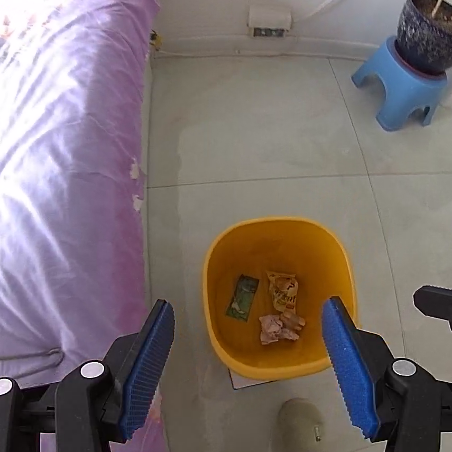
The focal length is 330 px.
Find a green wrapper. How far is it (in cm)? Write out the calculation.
Position in the image: (241, 303)
Opposite edges: (235, 318), (249, 276)
Size in pixels = √((249 - 235)² + (318 - 276)²) = 44 px
True size ≈ 8.8 cm
Distance from the camera = focal length × true size / size in pixels = 330 × 8.8 / 44 = 66.0 cm
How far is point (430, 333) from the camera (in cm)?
78.8
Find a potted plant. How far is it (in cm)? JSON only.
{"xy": [435, 29], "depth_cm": 64.8}
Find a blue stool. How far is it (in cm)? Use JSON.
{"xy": [406, 85], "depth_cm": 85.0}
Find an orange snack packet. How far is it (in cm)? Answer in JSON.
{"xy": [283, 289], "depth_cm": 61.7}
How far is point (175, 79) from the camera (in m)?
0.998
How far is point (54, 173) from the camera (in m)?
0.326
